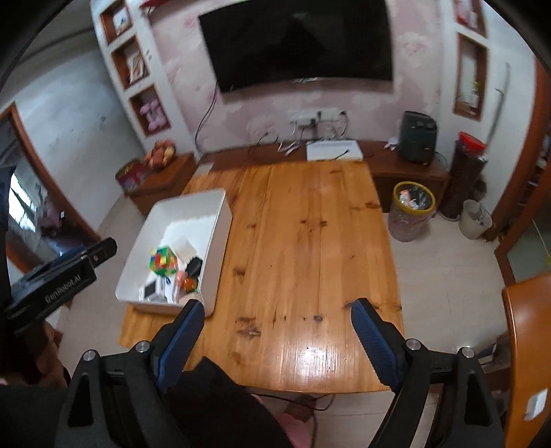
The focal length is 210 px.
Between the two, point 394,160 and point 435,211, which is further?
point 435,211

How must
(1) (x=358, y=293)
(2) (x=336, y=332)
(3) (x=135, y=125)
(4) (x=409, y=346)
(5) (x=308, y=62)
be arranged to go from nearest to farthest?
(4) (x=409, y=346) → (2) (x=336, y=332) → (1) (x=358, y=293) → (5) (x=308, y=62) → (3) (x=135, y=125)

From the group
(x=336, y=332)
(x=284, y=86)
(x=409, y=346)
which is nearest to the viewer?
(x=409, y=346)

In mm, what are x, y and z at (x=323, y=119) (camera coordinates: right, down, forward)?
(301, -846, 1252)

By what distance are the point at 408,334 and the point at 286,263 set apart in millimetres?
871

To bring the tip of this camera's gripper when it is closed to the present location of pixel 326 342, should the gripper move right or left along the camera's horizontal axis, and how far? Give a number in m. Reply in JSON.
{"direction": "right", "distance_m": 0.086}

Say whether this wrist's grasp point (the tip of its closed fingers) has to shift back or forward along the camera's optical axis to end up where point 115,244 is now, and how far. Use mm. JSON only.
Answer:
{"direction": "forward", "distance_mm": 39}

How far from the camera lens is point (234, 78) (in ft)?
3.344

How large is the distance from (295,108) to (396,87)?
713mm

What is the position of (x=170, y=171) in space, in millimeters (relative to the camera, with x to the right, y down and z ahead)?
(-765, -509, 1294)

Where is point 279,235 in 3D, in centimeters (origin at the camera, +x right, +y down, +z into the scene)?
(0.1, -2.0, 52.3)

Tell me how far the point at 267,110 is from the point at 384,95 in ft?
2.629

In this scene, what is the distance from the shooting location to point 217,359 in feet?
1.184

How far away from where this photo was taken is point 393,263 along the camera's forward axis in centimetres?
42.0

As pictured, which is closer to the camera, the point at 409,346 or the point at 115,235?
the point at 409,346

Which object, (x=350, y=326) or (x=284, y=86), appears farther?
(x=284, y=86)

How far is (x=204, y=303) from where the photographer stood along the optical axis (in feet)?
1.249

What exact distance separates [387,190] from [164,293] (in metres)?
1.276

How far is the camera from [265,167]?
727mm

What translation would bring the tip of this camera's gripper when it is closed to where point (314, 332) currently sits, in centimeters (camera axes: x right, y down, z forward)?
(6.6, 12.8, 23.9)

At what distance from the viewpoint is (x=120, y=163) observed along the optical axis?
208.2 cm

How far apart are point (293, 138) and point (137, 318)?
1437 mm

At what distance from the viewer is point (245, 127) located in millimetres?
1369

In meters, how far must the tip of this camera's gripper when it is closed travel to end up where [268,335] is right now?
0.287

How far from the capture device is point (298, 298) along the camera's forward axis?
1.369 ft

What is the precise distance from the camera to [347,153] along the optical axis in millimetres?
1147

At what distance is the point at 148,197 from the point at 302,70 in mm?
1331
